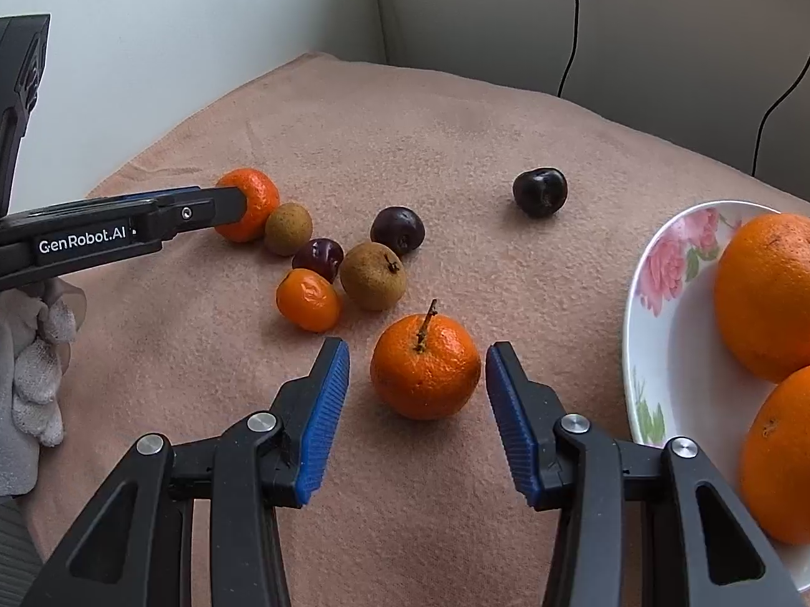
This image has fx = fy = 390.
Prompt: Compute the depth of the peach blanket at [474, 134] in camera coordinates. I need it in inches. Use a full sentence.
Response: The peach blanket at [474, 134] has a depth from the camera of 9.7 inches.

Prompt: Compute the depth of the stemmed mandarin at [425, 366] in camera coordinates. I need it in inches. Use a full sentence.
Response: The stemmed mandarin at [425, 366] has a depth from the camera of 4.6 inches.

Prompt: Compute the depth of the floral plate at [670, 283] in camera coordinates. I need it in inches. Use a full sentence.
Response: The floral plate at [670, 283] has a depth from the camera of 5.1 inches.

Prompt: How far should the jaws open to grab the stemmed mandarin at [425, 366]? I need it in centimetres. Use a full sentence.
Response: To grasp the stemmed mandarin at [425, 366], the gripper must open about 3.7 centimetres.

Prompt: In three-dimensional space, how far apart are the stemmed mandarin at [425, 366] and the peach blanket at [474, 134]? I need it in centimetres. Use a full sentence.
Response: Taking depth into account, the stemmed mandarin at [425, 366] and the peach blanket at [474, 134] are 17.7 centimetres apart.

